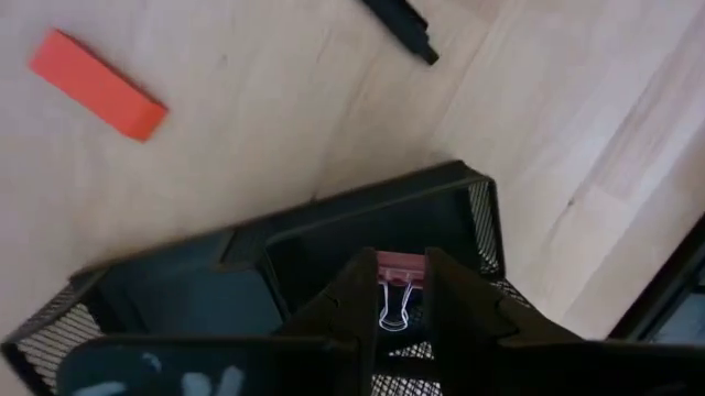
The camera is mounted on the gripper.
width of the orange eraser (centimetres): 1.9
